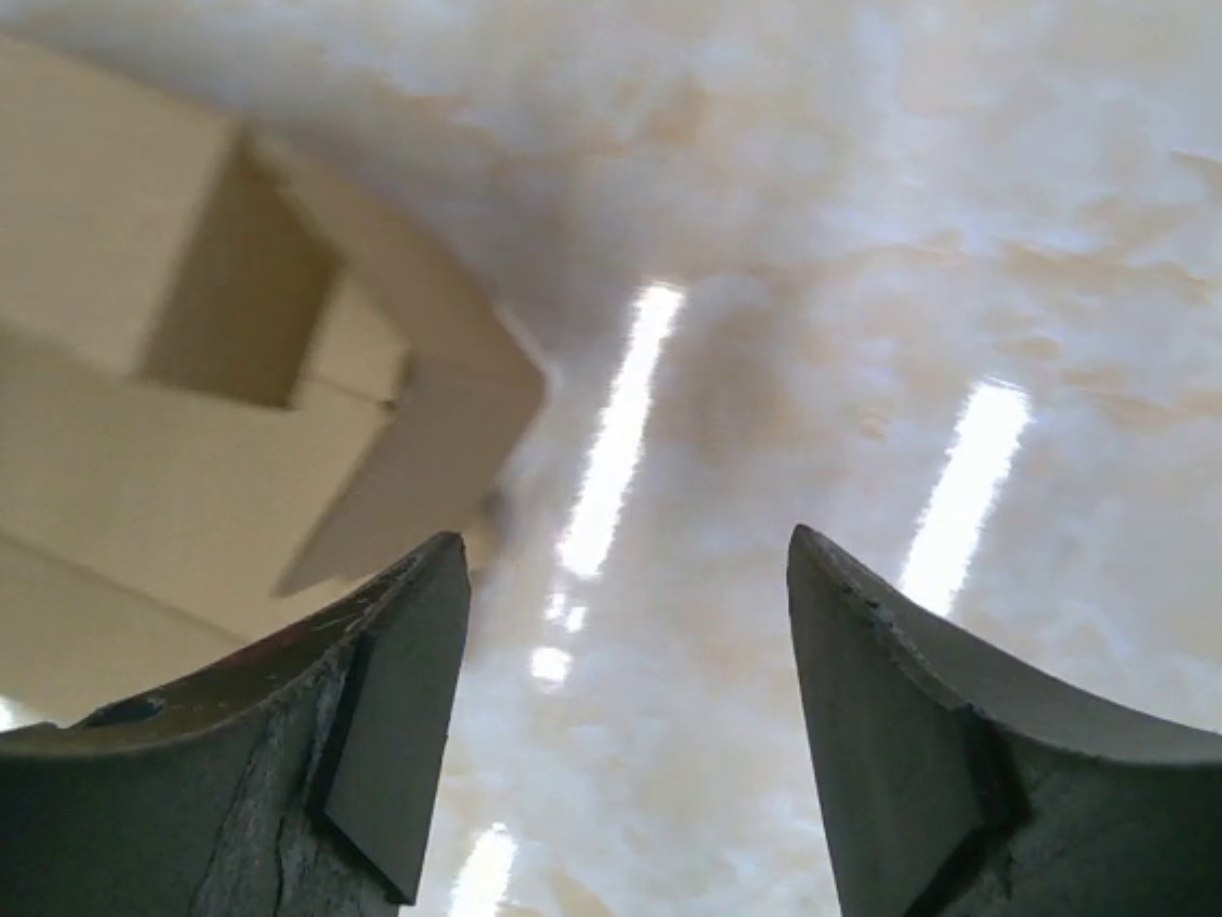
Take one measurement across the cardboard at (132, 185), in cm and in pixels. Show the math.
Physical size ≈ 4.9 cm
Edge pixels: (75, 354), (164, 94)
Apparent size = √((164 - 75)² + (354 - 94)²) = 275 px
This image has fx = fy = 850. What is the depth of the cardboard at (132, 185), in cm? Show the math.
Distance from the camera = focal length × physical size / apparent size = 850 × 4.9 / 275 = 15.1 cm
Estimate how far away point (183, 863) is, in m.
0.056
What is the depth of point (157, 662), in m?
0.272
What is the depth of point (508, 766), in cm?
26.1
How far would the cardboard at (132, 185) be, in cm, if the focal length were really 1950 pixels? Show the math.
Distance from the camera = focal length × physical size / apparent size = 1950 × 4.9 / 275 = 34.7 cm
